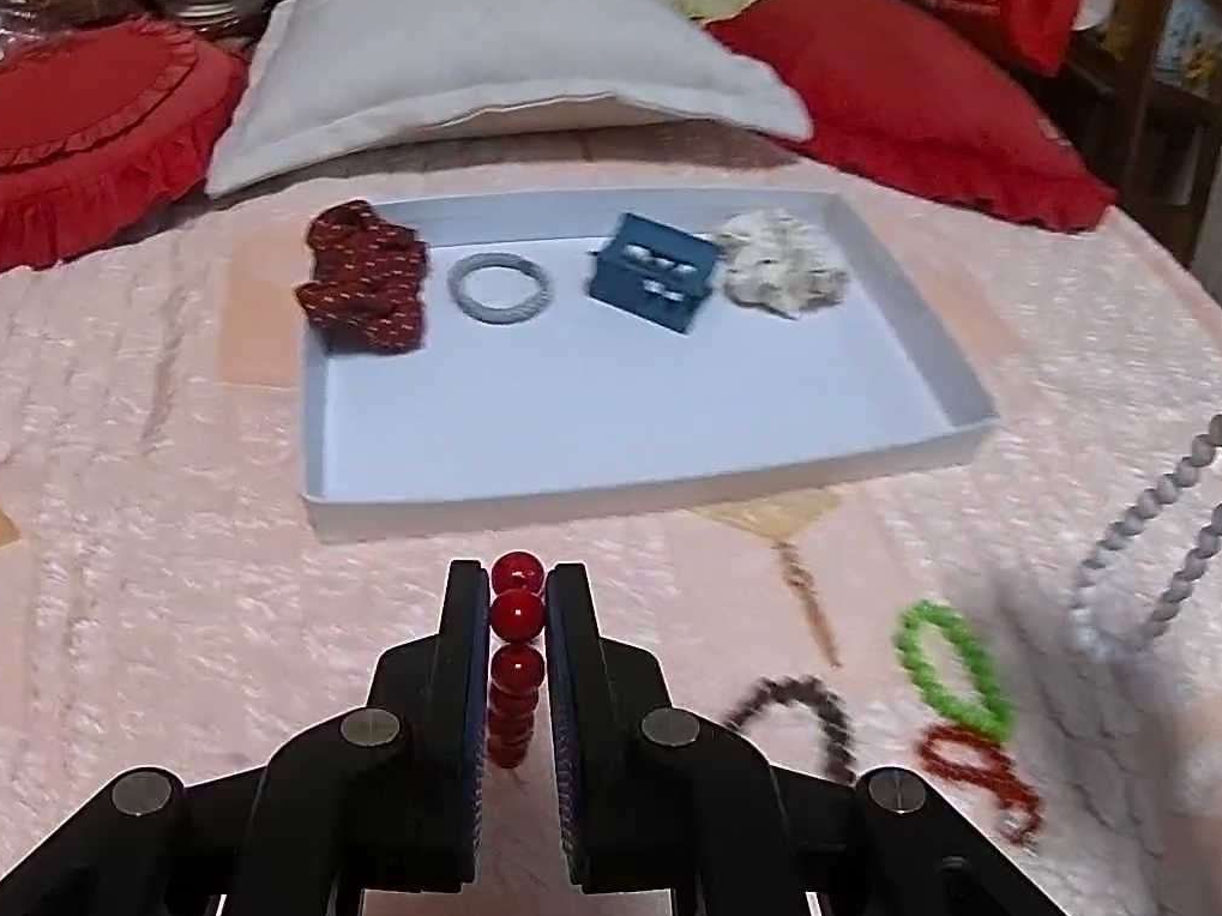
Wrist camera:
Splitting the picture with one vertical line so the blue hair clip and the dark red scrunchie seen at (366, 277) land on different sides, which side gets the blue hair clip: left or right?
Right.
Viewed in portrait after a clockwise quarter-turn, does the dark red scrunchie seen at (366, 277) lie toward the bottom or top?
Top.
